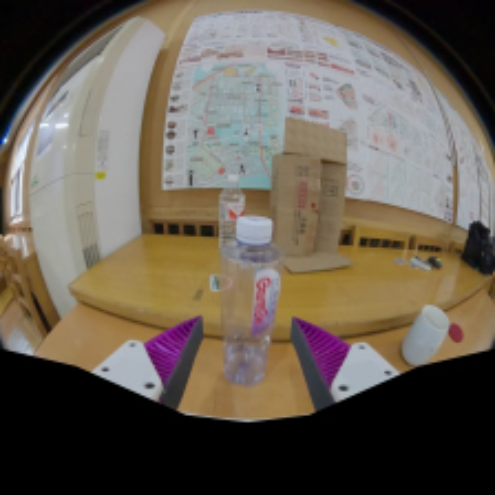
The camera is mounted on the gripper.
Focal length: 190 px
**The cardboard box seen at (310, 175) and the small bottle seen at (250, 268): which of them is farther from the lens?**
the cardboard box

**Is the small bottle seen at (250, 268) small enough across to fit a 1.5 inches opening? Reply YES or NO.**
NO

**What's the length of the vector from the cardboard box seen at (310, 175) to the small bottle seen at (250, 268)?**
16.4 inches

